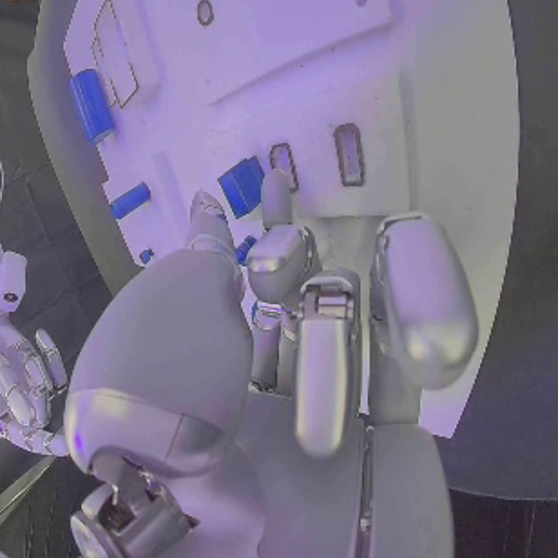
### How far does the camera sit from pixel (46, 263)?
71.4cm

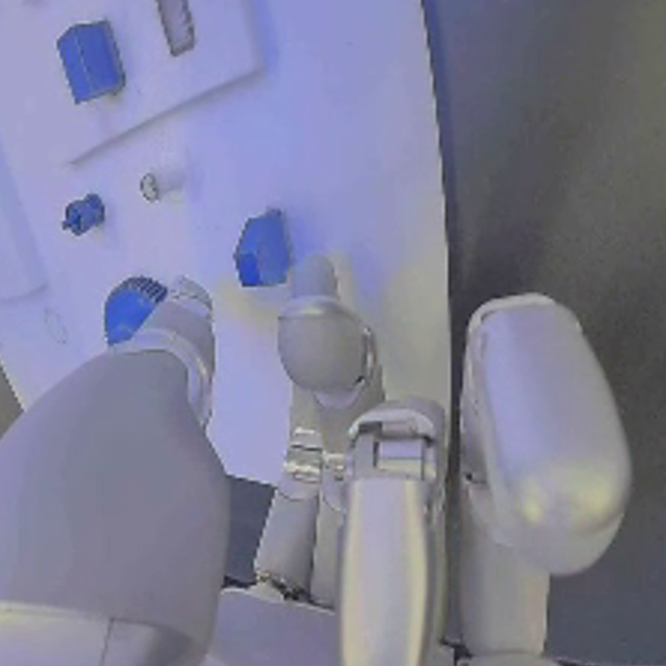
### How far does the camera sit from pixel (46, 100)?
15.1cm

